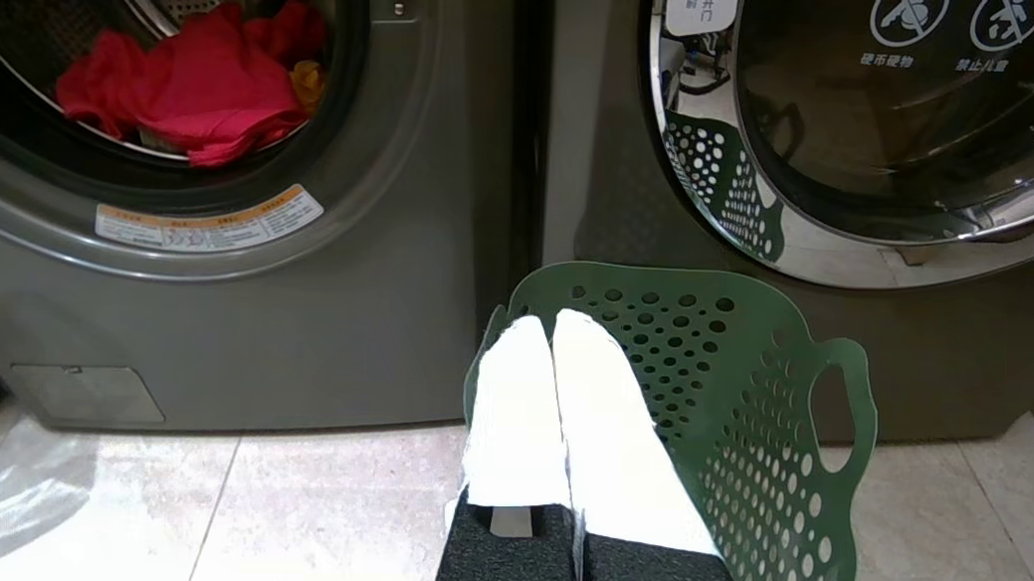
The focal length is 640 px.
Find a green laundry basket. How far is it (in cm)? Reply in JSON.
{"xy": [709, 329], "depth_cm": 70.6}
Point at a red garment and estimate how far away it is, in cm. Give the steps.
Position in the image: (204, 91)
Endpoints: (71, 120), (287, 68)
Span in the image = √((287 − 71)² + (120 − 68)²) = 222 px
Real span ≈ 23.5 cm
Distance from the camera = focal length × real span / span in the image = 640 × 23.5 / 222 = 67.7 cm
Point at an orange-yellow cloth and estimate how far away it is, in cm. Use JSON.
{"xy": [307, 76], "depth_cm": 73.7}
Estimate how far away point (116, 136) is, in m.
0.69
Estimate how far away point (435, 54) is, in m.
0.54
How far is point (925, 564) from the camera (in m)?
0.77
